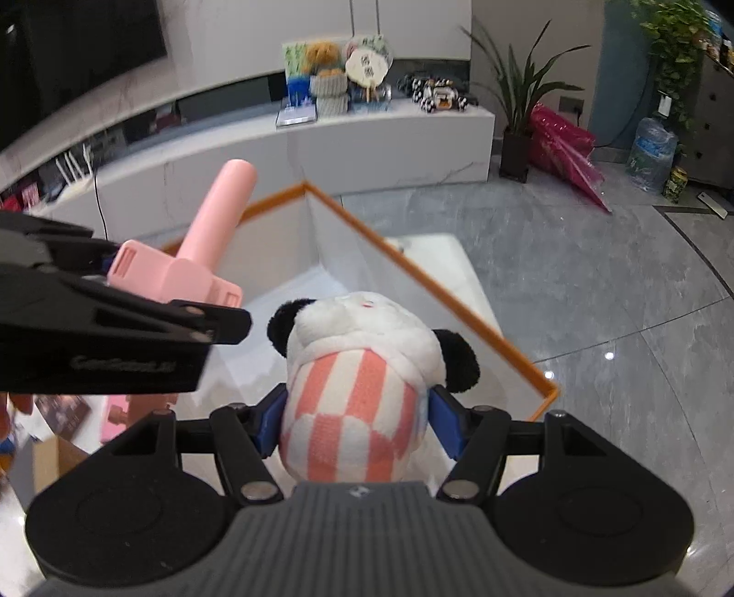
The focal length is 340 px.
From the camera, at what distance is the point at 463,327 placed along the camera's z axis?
20.9 centimetres

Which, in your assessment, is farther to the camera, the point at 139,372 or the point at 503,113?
the point at 503,113

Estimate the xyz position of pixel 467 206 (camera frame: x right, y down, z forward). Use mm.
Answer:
(395, -384, 1196)

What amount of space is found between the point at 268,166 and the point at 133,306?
1.21 meters

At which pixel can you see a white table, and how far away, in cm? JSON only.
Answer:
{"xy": [435, 250], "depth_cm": 42.4}

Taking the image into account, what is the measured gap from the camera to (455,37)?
41.07 inches

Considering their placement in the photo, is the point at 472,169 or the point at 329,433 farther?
the point at 472,169

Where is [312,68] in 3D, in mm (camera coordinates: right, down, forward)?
(-176, -880, 1022)

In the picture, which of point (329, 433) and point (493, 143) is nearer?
point (329, 433)

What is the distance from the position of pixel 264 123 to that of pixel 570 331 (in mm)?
1263

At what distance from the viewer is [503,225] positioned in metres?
1.11

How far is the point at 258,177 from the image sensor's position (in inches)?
46.42

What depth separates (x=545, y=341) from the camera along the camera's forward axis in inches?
31.03

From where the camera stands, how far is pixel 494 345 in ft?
0.62

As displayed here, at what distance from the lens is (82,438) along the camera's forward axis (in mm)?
267

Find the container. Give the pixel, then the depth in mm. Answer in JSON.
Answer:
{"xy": [413, 271], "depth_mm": 231}

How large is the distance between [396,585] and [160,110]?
166.5cm

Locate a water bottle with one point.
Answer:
(652,154)

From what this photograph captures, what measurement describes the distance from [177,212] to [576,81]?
1.98 metres

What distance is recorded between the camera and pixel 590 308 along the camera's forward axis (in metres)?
0.84
